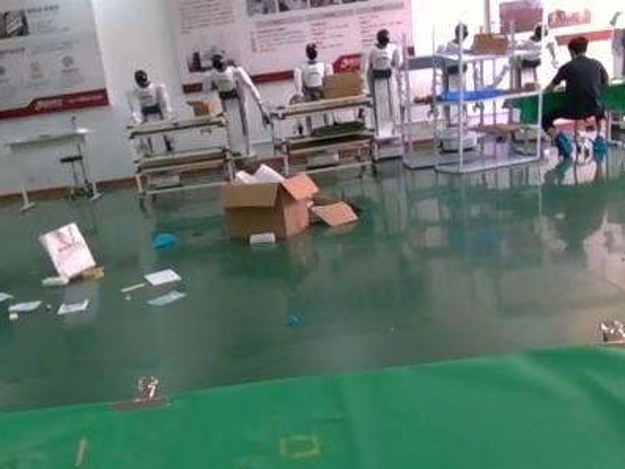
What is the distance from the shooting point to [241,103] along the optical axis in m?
6.62

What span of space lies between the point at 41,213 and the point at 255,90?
254.9cm

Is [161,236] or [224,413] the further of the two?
[161,236]

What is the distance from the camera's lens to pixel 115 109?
21.291 feet

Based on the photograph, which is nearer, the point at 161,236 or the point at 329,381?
the point at 329,381

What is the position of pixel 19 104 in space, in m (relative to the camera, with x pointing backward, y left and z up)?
(-6.276, 3.006, 1.333)

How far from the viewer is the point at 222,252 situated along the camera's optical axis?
4.48m

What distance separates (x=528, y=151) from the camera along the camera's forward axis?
653.4 cm

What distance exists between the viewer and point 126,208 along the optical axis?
19.822 feet

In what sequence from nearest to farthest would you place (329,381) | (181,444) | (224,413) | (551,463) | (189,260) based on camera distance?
(551,463) → (181,444) → (224,413) → (329,381) → (189,260)

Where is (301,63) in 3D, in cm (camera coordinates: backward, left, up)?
(-664.6, 12.3, 179.1)

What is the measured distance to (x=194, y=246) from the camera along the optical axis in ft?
15.33

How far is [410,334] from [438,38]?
15.088ft

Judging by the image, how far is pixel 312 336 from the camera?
9.755 feet

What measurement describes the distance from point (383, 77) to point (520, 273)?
144.27 inches

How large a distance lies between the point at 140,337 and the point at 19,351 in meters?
0.62

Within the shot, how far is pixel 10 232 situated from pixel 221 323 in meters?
3.23

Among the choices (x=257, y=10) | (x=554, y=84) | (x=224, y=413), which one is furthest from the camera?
(x=257, y=10)

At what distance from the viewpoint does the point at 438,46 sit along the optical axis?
6694mm

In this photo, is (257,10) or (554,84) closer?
(554,84)

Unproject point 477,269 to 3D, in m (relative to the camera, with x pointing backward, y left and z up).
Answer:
(-3.694, -0.975, -0.214)

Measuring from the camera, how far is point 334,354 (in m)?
2.75

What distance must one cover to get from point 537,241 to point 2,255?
13.245ft
